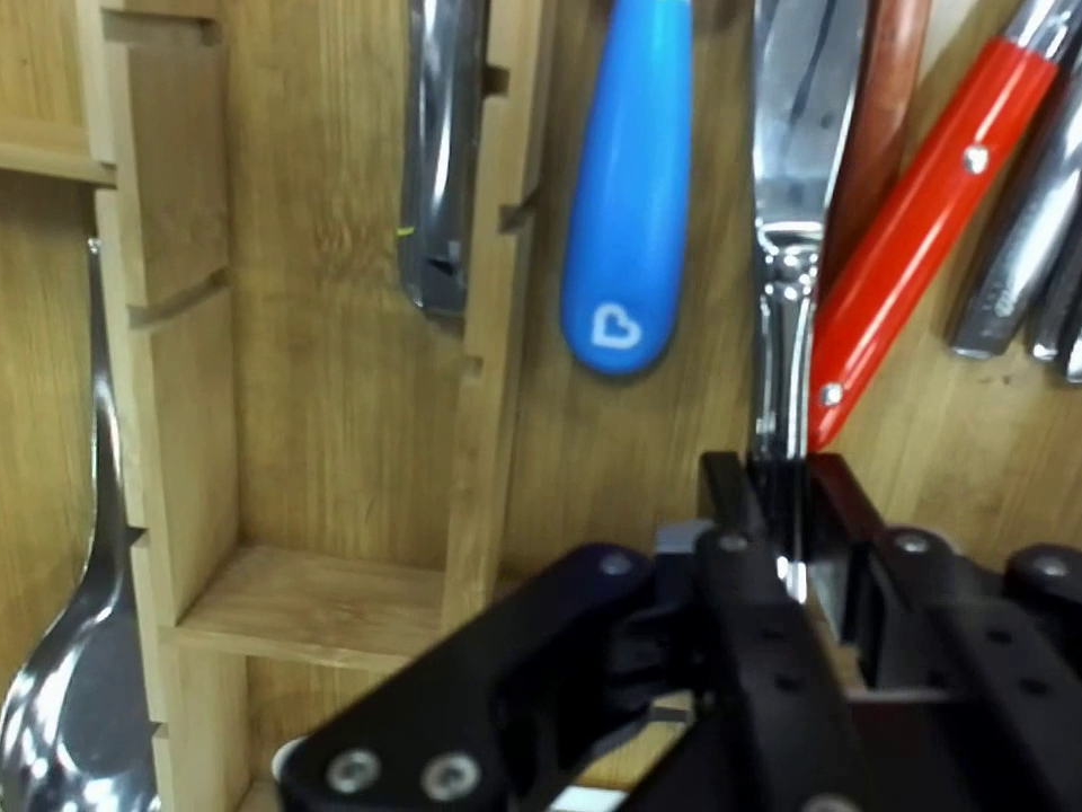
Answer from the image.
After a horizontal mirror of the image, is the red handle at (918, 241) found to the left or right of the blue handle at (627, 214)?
left

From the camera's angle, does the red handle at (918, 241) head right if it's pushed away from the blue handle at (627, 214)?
yes

